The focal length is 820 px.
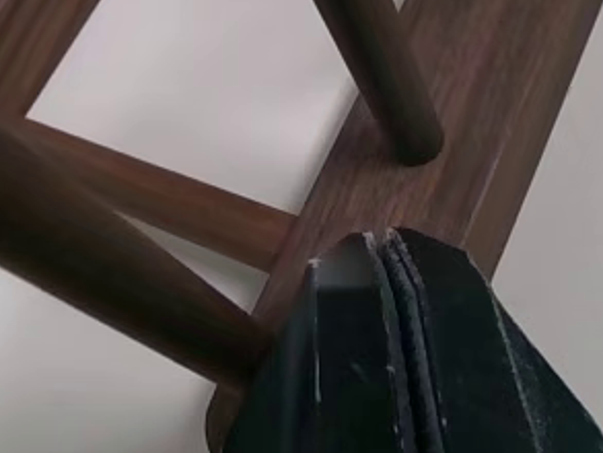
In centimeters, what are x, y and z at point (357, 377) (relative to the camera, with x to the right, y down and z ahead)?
(0.5, 1.2, 6.7)

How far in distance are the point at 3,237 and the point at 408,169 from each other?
6.5 centimetres

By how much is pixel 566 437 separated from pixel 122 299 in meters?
0.039

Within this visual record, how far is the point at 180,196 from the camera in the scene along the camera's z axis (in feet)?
0.438

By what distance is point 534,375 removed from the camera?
71 millimetres

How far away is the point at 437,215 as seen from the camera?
11.1cm

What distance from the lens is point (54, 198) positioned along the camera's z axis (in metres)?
0.065

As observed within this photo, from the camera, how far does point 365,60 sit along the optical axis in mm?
97

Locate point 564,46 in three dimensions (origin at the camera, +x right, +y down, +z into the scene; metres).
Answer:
(0.040, -0.027, 0.120)

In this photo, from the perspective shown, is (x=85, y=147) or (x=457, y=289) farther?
(x=85, y=147)

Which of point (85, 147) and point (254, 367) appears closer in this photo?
point (254, 367)

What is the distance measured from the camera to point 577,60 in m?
0.129

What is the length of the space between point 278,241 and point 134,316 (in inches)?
1.90

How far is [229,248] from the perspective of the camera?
0.128 meters

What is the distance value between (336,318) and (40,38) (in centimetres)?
13.5

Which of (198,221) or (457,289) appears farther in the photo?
(198,221)

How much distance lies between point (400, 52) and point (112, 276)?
47mm

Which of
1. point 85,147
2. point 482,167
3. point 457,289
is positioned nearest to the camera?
point 457,289

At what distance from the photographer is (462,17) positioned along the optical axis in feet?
0.400

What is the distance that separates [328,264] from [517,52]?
5.0 cm

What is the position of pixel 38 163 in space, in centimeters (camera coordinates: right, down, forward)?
(-2.1, -0.5, 6.5)

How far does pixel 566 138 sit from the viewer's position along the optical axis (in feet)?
0.419

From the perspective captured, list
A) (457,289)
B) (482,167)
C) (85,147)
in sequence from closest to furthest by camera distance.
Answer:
(457,289), (482,167), (85,147)
